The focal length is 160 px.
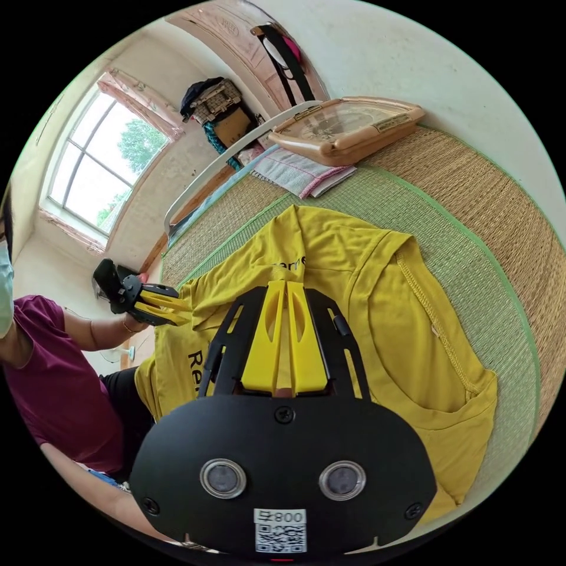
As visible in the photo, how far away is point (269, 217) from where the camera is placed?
1.280 ft

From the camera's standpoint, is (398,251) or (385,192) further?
(385,192)

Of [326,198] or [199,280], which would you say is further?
[199,280]

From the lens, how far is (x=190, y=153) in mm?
2036

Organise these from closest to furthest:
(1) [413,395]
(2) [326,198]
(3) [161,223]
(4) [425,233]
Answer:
(1) [413,395]
(4) [425,233]
(2) [326,198]
(3) [161,223]

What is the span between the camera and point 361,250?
0.241 meters

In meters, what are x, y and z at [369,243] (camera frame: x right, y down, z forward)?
(0.138, -0.068, 0.234)

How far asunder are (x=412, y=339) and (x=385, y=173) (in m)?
0.332

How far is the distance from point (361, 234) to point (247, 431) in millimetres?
288

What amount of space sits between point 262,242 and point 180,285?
0.354 metres

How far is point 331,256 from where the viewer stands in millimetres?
268

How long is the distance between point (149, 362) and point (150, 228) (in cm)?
359.5

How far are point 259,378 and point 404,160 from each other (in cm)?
47.2

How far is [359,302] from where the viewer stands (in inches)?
8.46

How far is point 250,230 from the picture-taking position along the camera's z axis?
1.345 feet

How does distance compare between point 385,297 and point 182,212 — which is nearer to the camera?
point 385,297

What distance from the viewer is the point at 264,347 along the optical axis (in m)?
0.073

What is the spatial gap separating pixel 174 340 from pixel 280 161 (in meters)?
0.626

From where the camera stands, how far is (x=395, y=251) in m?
0.209

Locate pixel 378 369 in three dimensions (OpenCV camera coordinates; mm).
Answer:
(122, 104, 172)

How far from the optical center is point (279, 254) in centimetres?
30.5

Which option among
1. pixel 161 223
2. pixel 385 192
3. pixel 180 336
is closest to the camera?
pixel 385 192

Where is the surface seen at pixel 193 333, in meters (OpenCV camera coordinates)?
(-0.224, 0.118, 0.374)
